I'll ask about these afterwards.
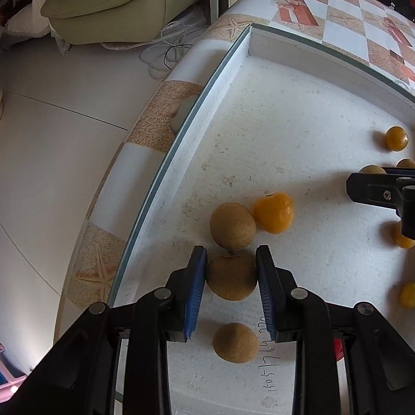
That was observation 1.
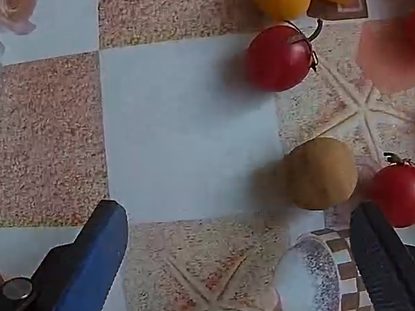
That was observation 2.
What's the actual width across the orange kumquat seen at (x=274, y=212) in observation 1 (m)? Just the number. 0.023
